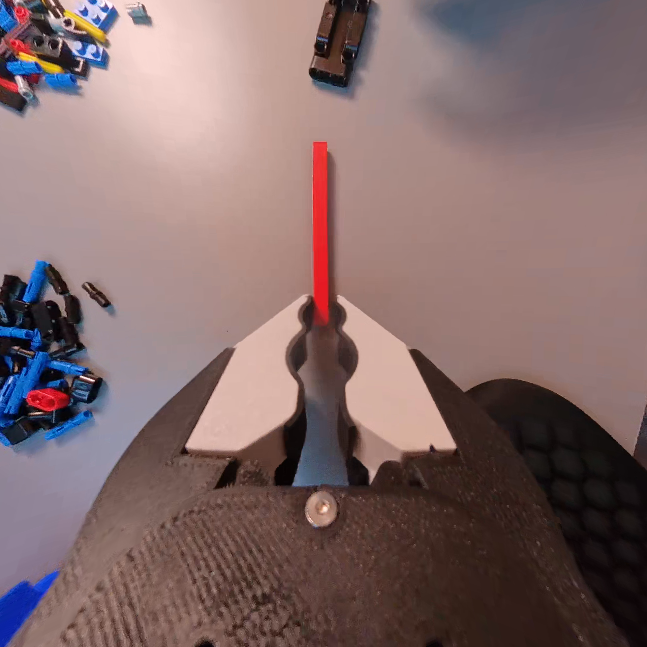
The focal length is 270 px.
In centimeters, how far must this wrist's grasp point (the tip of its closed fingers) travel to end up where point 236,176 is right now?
8.6

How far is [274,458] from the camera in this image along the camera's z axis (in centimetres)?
7.0

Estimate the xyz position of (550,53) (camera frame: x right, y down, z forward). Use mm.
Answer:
(135, -160, 161)

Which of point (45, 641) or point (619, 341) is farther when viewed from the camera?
point (619, 341)

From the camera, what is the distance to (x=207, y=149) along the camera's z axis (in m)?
0.156

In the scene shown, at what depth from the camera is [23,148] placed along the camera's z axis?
15.3 centimetres

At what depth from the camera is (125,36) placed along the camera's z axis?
0.509 ft

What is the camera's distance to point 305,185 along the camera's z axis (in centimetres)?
15.7

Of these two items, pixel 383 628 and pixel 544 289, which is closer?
pixel 383 628

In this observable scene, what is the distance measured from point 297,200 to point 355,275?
5.5 centimetres

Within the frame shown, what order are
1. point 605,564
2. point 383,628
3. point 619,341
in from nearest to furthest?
point 383,628
point 605,564
point 619,341

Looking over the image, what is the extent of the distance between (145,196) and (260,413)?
0.500 feet

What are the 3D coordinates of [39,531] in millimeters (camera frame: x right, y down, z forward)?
(-158, 116, 151)

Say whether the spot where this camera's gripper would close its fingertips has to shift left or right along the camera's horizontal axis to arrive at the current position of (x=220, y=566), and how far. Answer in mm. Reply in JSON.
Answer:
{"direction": "left", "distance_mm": 16}

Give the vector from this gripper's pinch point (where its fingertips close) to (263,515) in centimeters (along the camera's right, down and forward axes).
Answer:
(-1.1, 4.9, -10.4)

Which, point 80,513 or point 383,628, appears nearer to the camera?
point 383,628

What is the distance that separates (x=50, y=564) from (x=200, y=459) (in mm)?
184

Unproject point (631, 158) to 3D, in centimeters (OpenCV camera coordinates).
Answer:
(18.3, -9.8, 16.2)

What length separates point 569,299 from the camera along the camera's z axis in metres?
0.160

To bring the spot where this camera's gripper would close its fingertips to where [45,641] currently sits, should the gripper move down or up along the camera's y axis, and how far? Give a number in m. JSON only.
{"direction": "down", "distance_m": 0.060}

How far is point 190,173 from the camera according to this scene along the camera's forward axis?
15.6 cm

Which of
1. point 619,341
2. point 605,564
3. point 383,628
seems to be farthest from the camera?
point 619,341

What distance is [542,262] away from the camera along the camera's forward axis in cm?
16.0

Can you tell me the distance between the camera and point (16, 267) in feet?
0.500

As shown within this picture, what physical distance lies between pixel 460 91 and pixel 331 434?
214 millimetres

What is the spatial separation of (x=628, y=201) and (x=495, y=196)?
80 millimetres

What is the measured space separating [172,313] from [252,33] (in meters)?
0.168
